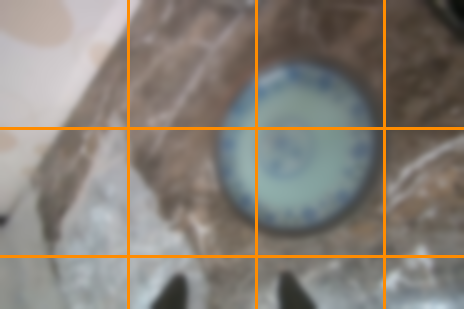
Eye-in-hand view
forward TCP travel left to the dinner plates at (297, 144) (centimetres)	10.8
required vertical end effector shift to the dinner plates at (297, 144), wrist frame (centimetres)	up by 2.9
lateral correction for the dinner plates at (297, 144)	right
